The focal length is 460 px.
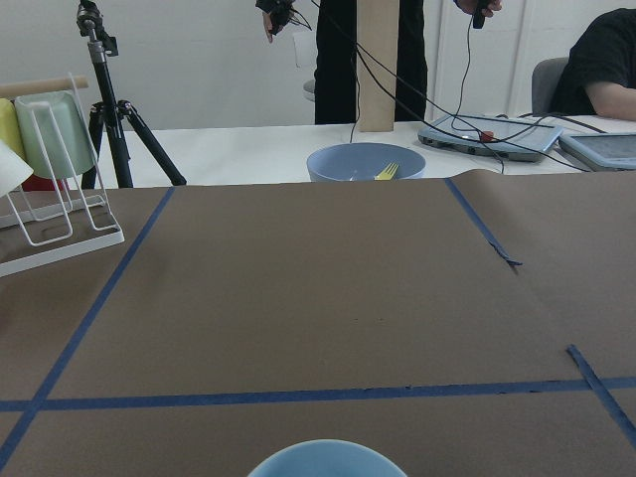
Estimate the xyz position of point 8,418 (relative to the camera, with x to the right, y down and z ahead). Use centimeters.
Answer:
(-21.4, 12.3, 31.7)

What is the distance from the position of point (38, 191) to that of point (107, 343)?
0.388m

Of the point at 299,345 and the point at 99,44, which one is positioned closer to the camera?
the point at 299,345

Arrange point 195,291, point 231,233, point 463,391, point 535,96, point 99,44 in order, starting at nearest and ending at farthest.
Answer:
point 463,391 < point 195,291 < point 231,233 < point 99,44 < point 535,96

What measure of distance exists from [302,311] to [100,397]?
17.1 centimetres

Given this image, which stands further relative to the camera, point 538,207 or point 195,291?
point 538,207

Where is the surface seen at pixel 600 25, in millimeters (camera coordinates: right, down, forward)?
(837, -641, 1362)

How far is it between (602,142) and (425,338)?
89.1 cm

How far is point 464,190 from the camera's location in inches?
24.73

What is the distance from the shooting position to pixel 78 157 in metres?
0.519

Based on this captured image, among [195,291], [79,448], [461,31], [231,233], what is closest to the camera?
[79,448]

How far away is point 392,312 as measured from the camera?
408 mm

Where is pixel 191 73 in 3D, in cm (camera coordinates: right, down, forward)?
(-63.7, -84.3, 231.4)

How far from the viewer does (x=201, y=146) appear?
1159 millimetres

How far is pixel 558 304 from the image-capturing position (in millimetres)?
412

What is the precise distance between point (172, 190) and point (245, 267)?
0.805 ft

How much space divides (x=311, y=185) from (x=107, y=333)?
1.172 ft

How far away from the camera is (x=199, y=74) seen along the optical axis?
2319 millimetres

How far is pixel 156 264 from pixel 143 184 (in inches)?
20.07

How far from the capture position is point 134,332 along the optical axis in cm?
39.2

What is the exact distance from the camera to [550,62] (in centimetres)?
151.0

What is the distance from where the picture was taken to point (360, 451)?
0.202 m

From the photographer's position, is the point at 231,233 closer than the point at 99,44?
Yes
